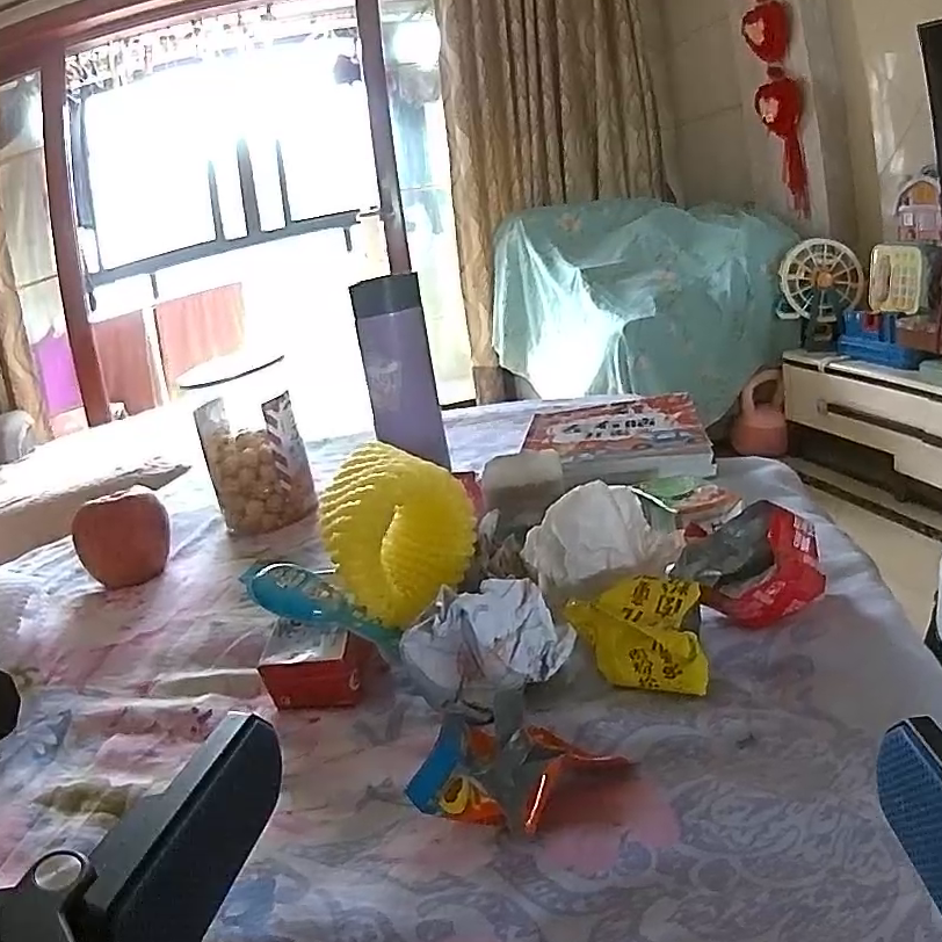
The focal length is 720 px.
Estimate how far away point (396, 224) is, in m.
2.406
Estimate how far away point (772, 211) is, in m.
2.073
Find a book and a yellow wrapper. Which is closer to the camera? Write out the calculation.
Book: at (628, 441), depth ≈ 56.6 cm
Yellow wrapper: at (628, 624), depth ≈ 30.6 cm
Depths: 30.6 < 56.6
Closer to the camera: yellow wrapper
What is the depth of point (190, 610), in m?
0.430
